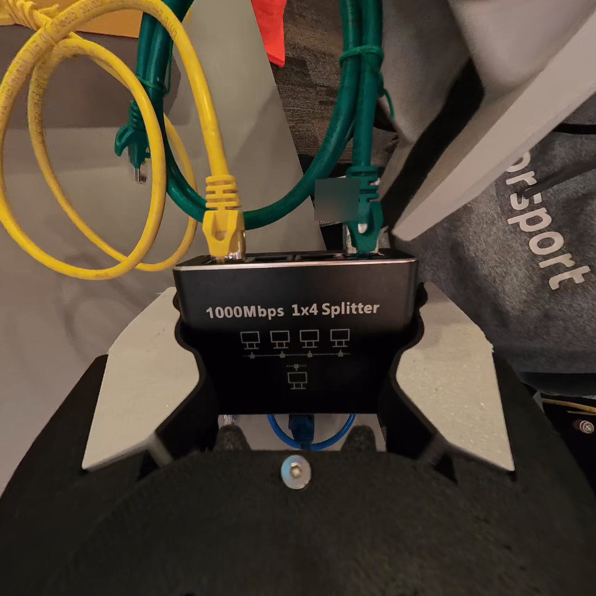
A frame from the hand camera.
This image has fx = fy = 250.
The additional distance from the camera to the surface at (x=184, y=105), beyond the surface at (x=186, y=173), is 74 mm.
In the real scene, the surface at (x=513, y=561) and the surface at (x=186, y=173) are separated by 234 mm, point to point.
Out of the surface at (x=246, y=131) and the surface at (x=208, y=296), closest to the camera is the surface at (x=208, y=296).
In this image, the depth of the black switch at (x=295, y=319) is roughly 89 mm.
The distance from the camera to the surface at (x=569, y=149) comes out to 214 mm.
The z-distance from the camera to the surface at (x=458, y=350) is 81 mm.
